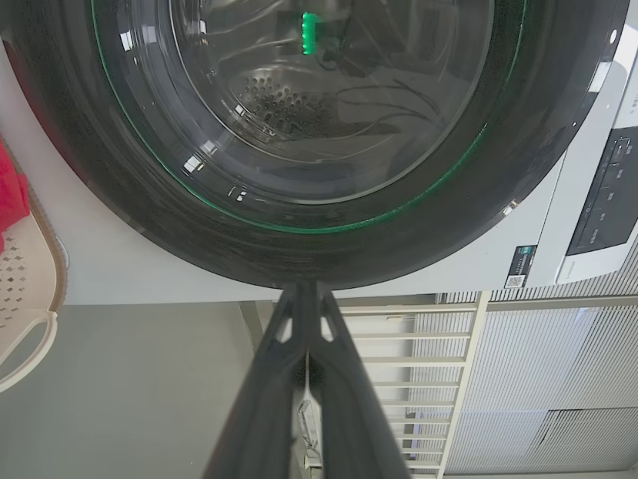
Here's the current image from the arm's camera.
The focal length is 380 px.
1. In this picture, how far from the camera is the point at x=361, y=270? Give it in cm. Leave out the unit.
40.8
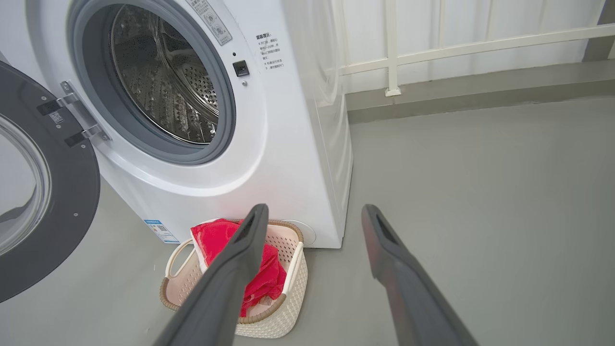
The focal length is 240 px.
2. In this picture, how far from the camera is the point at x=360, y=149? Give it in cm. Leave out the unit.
99.6
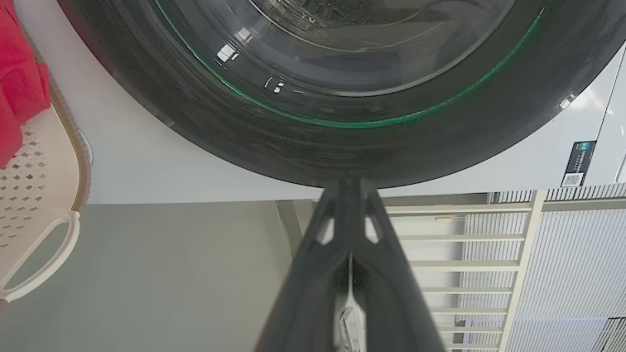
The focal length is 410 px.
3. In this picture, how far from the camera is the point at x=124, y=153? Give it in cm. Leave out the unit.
47.9
